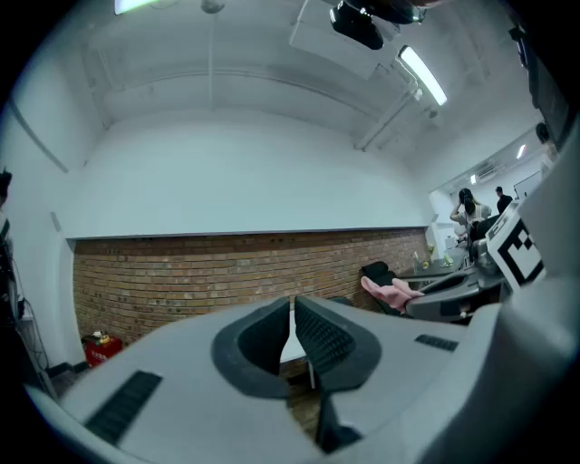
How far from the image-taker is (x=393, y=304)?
0.157 m

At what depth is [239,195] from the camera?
1.064 metres

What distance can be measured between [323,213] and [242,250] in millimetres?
813

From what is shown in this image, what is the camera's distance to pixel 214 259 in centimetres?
99.8

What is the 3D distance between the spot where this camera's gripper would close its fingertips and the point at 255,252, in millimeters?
1061

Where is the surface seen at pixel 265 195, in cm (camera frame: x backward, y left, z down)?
(-113.6, 20.9, -29.9)

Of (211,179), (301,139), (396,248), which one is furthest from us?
(396,248)

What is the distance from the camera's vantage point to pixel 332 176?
146.6cm

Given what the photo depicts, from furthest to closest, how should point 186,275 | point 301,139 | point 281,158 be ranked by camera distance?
point 301,139, point 281,158, point 186,275

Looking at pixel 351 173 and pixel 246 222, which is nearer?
pixel 246 222

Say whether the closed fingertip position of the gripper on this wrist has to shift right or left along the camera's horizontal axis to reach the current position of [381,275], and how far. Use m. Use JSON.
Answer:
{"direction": "right", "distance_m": 0.974}

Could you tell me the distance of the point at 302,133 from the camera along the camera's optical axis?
5.075 feet

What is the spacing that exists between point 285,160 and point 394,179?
2.062 m

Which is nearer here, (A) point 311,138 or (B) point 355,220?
(B) point 355,220

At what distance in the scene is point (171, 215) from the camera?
847 millimetres

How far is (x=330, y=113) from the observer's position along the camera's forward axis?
1.592m

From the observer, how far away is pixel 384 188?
1.799 metres

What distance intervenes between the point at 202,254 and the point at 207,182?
1.946 ft

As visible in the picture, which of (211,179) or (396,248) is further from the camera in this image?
(396,248)

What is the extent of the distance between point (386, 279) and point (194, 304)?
1.795m

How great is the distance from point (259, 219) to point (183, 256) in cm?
69.8

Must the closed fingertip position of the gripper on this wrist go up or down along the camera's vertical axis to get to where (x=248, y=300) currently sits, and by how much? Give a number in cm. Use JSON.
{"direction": "down", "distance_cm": 50.5}

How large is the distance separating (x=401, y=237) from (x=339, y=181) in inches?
55.50

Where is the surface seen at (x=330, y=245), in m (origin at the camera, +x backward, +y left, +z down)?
(-1.361, -0.409, 0.154)

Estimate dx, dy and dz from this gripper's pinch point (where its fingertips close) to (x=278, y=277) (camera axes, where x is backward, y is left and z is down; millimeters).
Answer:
(-1004, 107, 350)

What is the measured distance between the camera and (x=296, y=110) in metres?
1.511

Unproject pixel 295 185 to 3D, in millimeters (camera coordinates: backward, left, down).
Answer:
(-1264, -52, -430)
